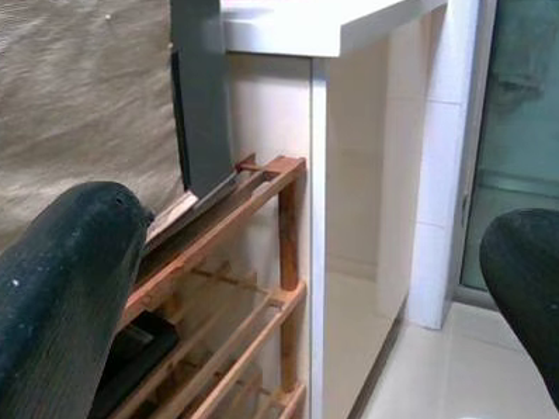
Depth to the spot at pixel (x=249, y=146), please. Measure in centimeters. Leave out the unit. 69.3
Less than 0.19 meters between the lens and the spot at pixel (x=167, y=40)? nope
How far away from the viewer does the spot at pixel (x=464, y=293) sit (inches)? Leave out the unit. 52.1
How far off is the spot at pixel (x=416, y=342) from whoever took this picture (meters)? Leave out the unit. 1.228
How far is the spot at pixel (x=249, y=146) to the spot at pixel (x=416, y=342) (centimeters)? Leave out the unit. 72.4
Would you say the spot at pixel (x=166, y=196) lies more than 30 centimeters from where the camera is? yep
